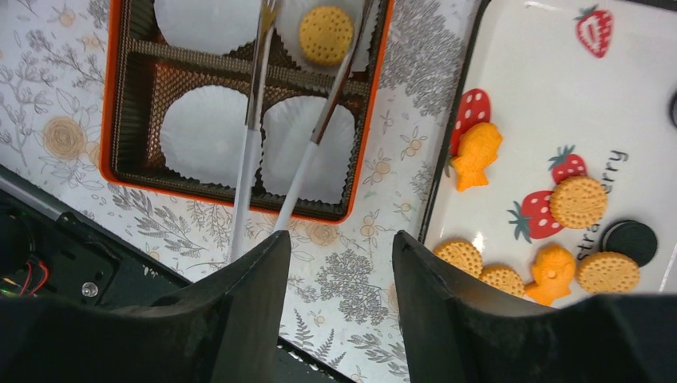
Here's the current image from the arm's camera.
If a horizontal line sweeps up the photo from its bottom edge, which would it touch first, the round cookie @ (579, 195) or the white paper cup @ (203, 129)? the round cookie
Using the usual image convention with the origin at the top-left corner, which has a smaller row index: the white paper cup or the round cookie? the white paper cup
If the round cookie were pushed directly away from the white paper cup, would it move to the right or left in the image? right
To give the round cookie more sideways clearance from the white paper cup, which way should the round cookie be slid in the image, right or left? right
